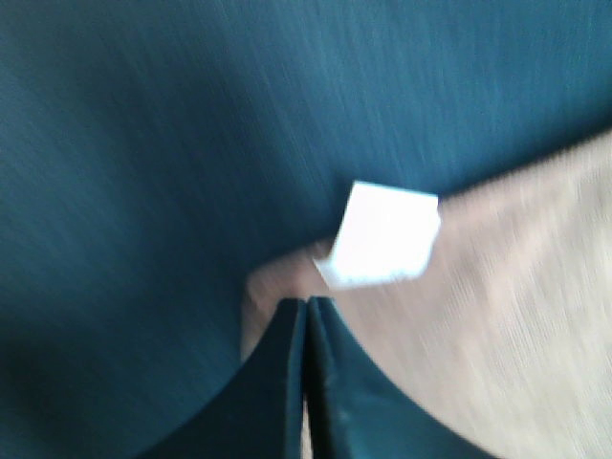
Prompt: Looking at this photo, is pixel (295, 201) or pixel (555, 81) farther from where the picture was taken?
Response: pixel (555, 81)

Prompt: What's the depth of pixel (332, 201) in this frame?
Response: 6.6 inches

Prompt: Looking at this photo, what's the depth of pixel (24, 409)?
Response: 5.6 inches

